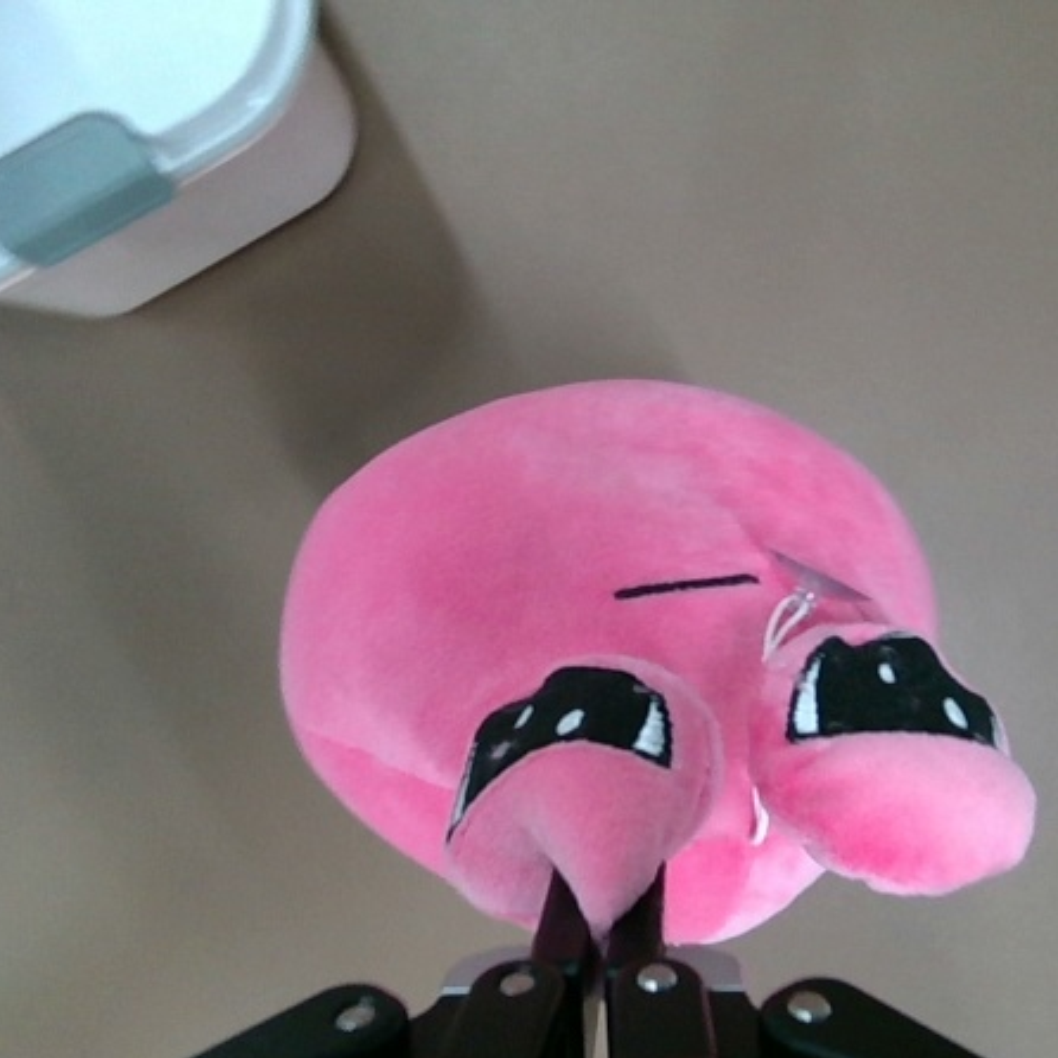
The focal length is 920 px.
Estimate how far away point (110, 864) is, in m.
0.504
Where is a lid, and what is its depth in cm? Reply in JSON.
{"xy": [39, 148], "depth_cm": 33.7}
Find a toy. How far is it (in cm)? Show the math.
Pixel: (608, 634)
Opposite edges: (297, 734), (933, 602)
Apparent size = sqrt((933 - 297)^2 + (734 - 602)^2) = 650 px
True size: about 16.5 cm
Distance = focal length * true size / apparent size = 920 * 16.5 / 650 = 23.4 cm
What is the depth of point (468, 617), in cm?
22.7
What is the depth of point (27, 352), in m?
0.478
